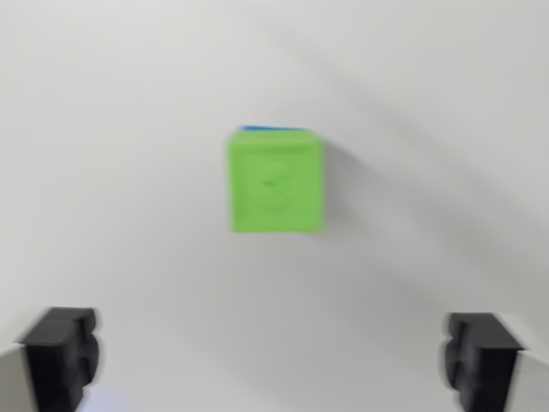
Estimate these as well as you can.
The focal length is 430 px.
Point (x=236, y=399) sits 16.1 inches from the camera.
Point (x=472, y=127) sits 13.4 inches from the camera.
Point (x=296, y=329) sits 15.3 inches from the camera.
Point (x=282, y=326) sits 15.3 inches from the camera.
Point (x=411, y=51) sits 12.8 inches from the camera.
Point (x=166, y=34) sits 12.6 inches from the camera.
